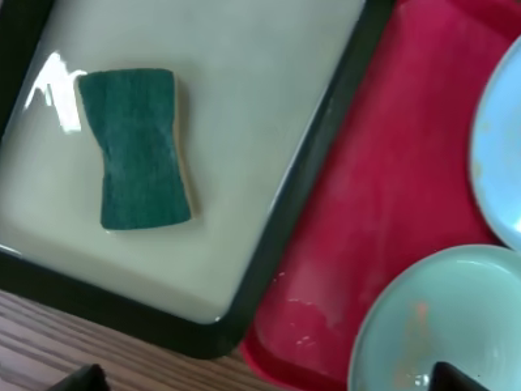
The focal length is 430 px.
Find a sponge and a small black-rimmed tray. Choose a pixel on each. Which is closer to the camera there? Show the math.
Sponge: pixel (128, 97), depth: about 23.6 cm
Small black-rimmed tray: pixel (267, 63), depth: about 27.1 cm
Compare the depths: 23.6 < 27.1
Answer: sponge
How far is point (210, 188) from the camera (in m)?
0.279
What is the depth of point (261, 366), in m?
0.295
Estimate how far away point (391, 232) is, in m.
0.304
